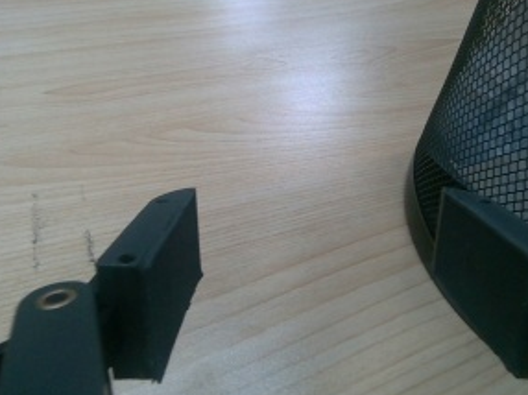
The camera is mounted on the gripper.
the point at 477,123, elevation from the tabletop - 58 mm
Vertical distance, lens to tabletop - 154 mm
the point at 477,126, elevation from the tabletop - 57 mm
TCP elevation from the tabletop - 66 mm
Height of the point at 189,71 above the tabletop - 0 mm
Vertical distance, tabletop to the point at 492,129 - 61 mm
